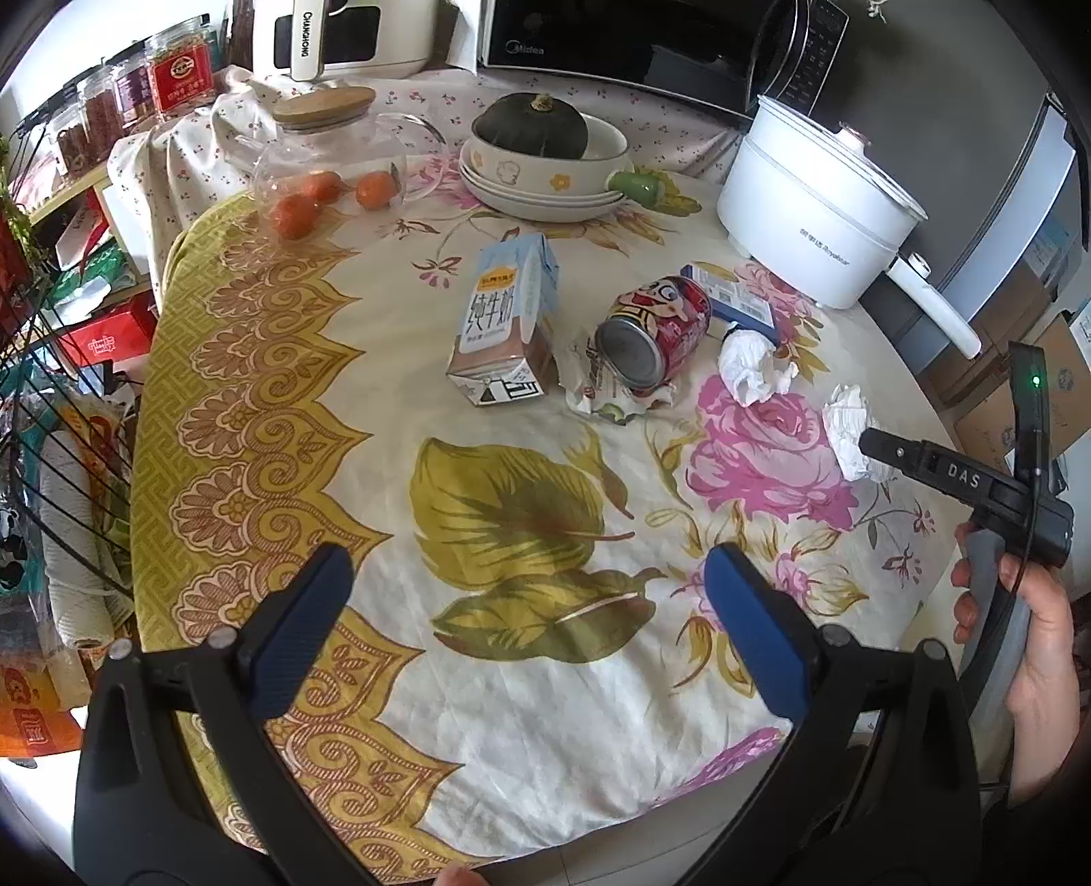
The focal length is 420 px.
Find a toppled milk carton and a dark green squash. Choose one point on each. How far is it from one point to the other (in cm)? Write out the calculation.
Toppled milk carton: at (502, 358), depth ≈ 21.0 cm
Dark green squash: at (539, 124), depth ≈ 28.4 cm
Difference across the image ≈ 22.0 cm
Depth difference = 28.4 - 21.0 = 7.4 cm
Total distance = √(difference across the image² + depth difference²) = √(22.0² + 7.4²) = 23.2 cm
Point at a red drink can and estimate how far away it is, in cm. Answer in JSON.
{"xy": [653, 327], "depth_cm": 23.2}
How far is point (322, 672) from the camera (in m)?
0.157
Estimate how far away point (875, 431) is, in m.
0.196
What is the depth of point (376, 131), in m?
0.258
